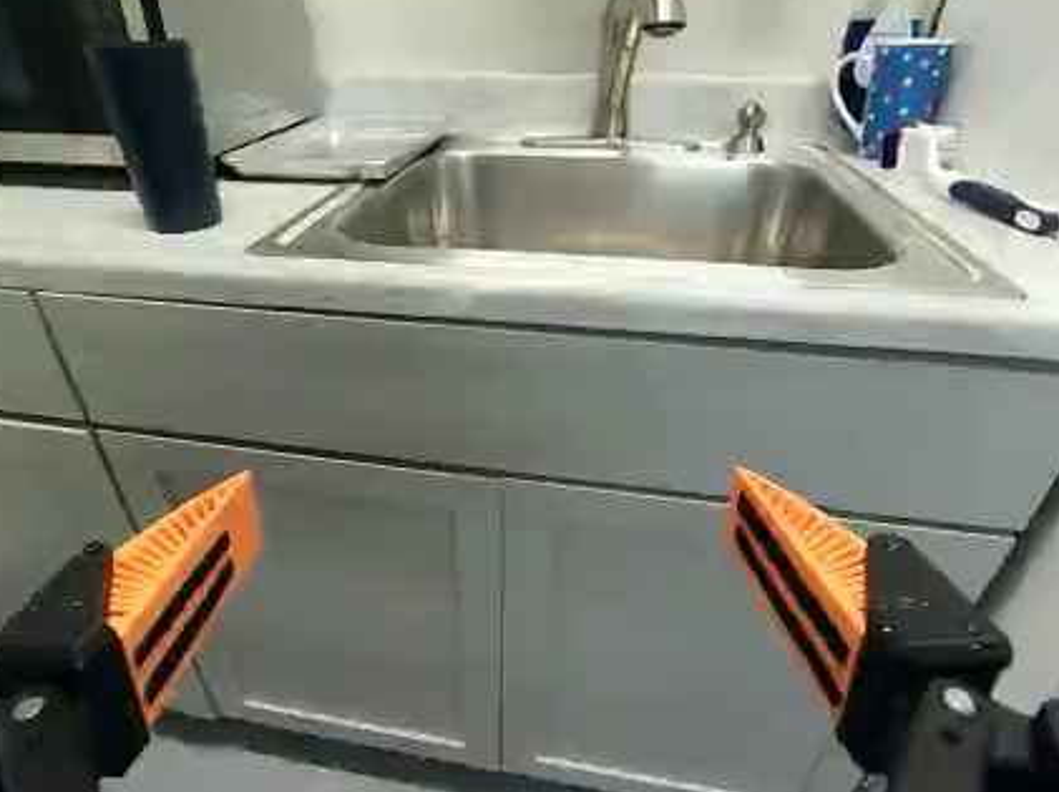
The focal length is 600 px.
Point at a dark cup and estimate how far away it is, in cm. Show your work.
Pixel: (159, 134)
Edges: (139, 41), (179, 233)
Size in pixels = √((179 − 139)² + (233 − 41)²) = 196 px
Physical size ≈ 16.8 cm
Distance from the camera = focal length × physical size / size in pixels = 600 × 16.8 / 196 = 51.4 cm
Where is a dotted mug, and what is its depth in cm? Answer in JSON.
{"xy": [909, 89], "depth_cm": 73.5}
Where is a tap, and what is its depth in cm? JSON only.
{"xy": [620, 49], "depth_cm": 78.9}
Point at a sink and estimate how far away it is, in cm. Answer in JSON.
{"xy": [665, 204], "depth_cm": 86.1}
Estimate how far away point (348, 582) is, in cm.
66.9
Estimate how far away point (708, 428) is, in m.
0.503
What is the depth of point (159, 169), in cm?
55.6
